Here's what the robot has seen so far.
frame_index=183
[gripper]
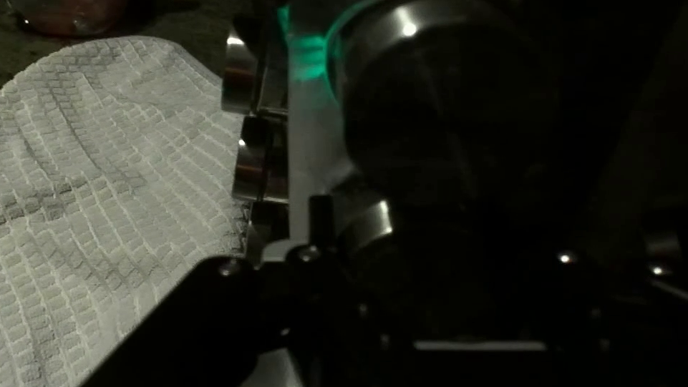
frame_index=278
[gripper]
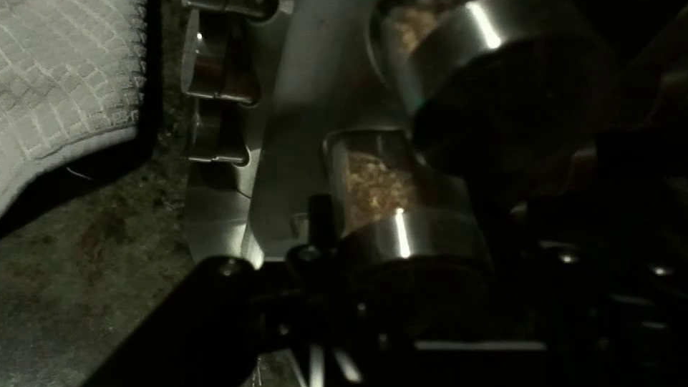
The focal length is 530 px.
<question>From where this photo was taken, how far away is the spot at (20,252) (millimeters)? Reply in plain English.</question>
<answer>The camera sees the spot at (20,252) at a depth of 304 mm.</answer>
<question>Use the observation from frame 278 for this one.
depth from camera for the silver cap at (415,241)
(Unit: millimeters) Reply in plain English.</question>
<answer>Looking through the camera, the silver cap at (415,241) is about 133 mm away.</answer>
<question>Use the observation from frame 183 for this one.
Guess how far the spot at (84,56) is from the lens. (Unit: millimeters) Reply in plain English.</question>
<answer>Relative to the camera, the spot at (84,56) sits at a depth of 554 mm.</answer>
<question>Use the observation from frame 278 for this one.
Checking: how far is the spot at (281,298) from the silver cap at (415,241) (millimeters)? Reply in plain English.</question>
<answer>From the spot at (281,298) to the silver cap at (415,241) it is 37 mm.</answer>
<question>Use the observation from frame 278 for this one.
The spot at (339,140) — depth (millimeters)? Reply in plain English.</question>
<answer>The estimated depth of the spot at (339,140) from the camera is 156 mm.</answer>
